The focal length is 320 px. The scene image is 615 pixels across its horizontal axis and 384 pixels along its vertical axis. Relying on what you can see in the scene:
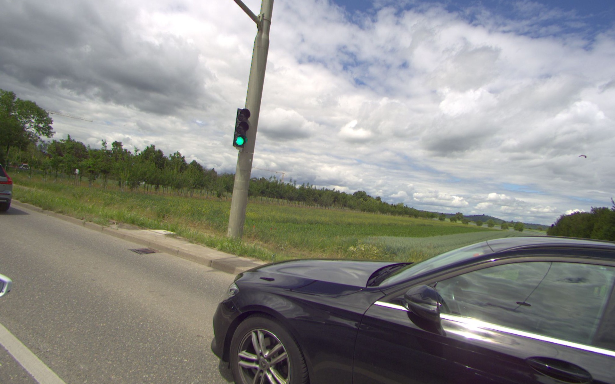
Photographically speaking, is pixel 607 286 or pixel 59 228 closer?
pixel 607 286

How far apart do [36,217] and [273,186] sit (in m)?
58.3

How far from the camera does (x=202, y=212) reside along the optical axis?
2073 cm

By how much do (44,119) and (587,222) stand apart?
253 ft

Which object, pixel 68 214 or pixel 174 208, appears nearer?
pixel 68 214

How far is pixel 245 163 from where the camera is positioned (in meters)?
7.44

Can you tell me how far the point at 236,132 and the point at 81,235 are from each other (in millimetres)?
4399

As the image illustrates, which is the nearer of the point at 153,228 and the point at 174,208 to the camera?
the point at 153,228

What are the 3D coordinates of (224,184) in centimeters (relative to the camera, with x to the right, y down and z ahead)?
(-1485, -277, 5566)

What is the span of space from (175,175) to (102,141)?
9.25 m

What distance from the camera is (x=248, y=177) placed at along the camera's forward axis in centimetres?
752

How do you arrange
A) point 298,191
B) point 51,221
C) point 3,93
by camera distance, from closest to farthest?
point 51,221, point 3,93, point 298,191

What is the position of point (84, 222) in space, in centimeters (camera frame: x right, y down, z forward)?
(-615, 57, 865)

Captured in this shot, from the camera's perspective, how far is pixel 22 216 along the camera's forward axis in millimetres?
9107

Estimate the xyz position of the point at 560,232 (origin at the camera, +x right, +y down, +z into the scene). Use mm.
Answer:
(47821, 5746, 60045)

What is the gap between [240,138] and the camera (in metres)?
7.23

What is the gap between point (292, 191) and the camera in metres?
75.2

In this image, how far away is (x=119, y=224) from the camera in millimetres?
8726

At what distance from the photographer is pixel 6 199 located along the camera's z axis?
28.6 ft

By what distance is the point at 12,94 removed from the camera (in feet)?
169

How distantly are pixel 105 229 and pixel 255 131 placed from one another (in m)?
4.54

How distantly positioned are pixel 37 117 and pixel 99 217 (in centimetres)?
5765

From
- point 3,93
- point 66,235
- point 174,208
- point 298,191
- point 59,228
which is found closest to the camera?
point 66,235
